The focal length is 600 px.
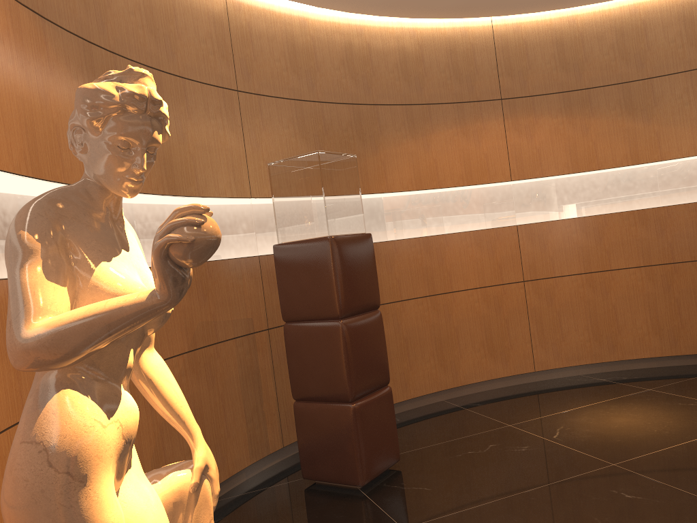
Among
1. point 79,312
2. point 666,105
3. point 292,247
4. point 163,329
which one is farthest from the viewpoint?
point 666,105

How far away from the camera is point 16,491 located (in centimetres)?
108

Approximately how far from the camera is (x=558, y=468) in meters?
3.49

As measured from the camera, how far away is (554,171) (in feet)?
18.1

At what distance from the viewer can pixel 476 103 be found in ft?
17.8

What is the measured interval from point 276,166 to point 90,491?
2.78 meters

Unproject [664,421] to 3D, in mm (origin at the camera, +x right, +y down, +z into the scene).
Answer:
(2125, 1073, 4056)

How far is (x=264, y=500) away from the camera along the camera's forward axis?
3.57m

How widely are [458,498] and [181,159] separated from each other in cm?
251

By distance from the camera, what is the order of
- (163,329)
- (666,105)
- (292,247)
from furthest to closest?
(666,105) > (292,247) > (163,329)

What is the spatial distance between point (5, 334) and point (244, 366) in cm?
196

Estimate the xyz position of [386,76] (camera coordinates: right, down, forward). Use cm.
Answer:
(33, -157, 514)

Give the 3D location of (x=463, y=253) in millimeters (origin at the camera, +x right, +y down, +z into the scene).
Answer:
(1019, -70, 5365)

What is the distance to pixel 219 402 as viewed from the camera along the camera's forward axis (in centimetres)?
372

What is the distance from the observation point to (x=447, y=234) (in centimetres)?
532

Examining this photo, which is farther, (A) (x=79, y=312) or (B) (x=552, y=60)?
(B) (x=552, y=60)

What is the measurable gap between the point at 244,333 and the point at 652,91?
417cm

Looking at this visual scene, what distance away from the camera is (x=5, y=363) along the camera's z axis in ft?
6.93

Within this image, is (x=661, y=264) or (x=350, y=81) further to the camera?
(x=661, y=264)

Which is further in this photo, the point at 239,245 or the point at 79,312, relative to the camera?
the point at 239,245

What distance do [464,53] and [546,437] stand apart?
132 inches

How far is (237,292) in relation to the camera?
3984mm

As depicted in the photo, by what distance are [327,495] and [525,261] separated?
2954 millimetres
